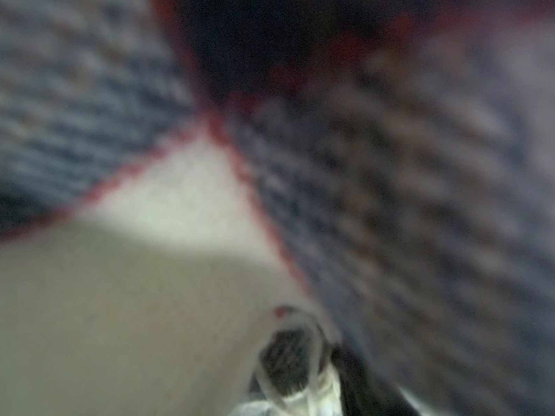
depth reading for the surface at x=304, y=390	63 mm.
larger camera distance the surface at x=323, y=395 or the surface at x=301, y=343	The surface at x=301, y=343.
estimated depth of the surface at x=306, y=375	68 mm.
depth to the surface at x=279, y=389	63 mm.
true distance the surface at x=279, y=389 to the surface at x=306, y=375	9 mm.
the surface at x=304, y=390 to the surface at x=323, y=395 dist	27 mm.
